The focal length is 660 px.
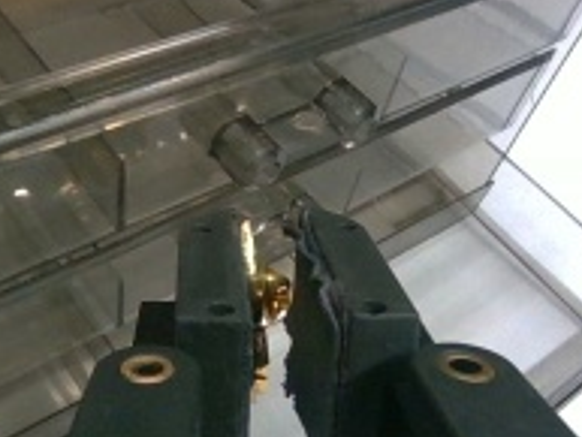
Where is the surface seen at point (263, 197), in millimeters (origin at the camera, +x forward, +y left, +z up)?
(139, 6, 4)

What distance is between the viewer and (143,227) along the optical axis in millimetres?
124

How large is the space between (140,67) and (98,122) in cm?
1.2

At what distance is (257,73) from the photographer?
115 mm

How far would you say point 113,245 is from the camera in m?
0.122

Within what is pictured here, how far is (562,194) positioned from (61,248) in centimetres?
21.5

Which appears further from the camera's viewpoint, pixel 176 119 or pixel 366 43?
pixel 366 43

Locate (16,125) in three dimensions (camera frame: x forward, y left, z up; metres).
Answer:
(0.091, 0.040, 0.014)

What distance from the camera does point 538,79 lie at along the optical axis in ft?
0.677

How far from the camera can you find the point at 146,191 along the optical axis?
0.386ft

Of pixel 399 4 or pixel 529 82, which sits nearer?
pixel 399 4

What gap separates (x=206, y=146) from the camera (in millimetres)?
121

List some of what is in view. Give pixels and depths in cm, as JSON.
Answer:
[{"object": "drawer", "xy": [547, 269], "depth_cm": 22.9}]

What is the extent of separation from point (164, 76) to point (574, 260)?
0.163m

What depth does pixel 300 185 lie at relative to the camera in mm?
151

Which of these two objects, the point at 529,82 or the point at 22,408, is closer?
the point at 22,408

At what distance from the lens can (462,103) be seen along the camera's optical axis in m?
0.183
